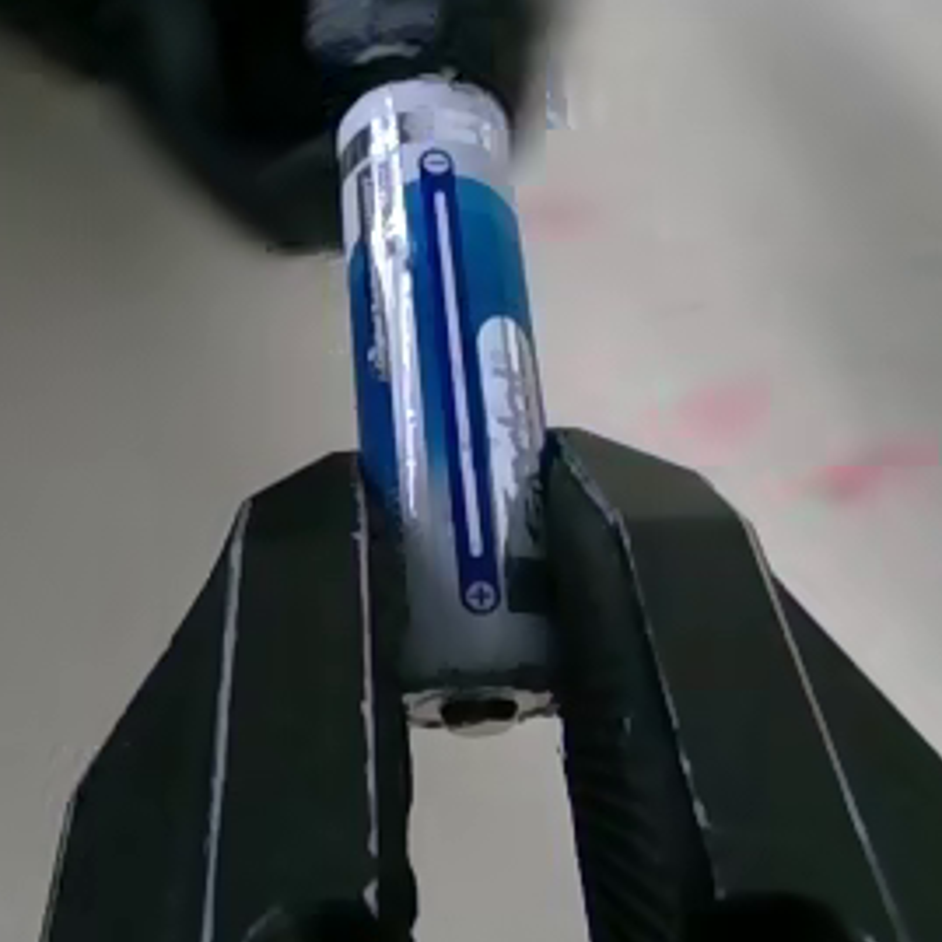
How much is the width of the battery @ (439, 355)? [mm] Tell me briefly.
The estimated width of the battery @ (439, 355) is 13 millimetres.

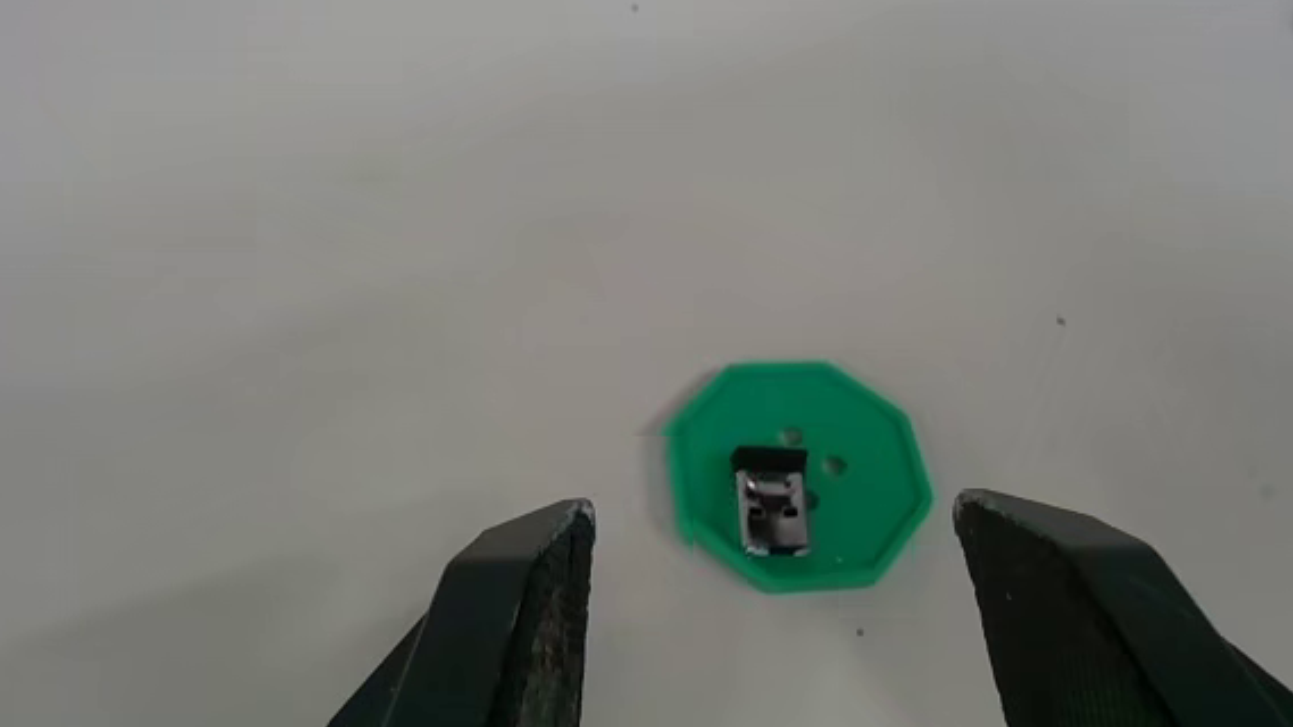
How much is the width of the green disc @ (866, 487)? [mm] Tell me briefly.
The estimated width of the green disc @ (866, 487) is 47 millimetres.

